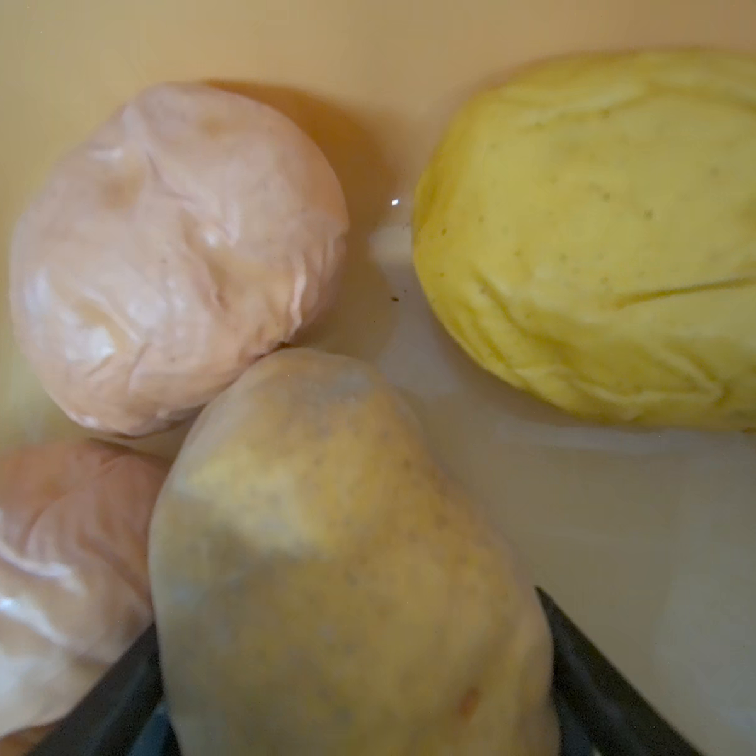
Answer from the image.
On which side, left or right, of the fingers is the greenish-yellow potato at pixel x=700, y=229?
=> For the greenish-yellow potato at pixel x=700, y=229, it's right.
